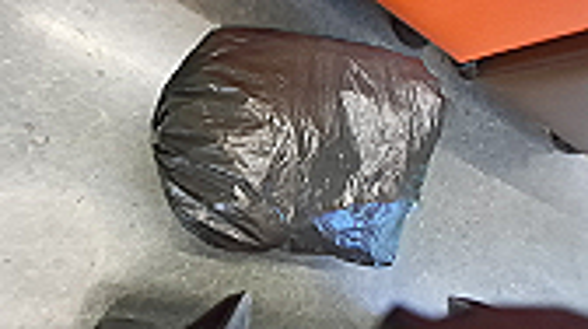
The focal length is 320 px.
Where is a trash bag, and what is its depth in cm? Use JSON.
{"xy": [295, 120], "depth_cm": 32.5}
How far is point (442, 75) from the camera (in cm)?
71.5
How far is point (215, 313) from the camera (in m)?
0.107
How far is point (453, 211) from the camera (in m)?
0.740
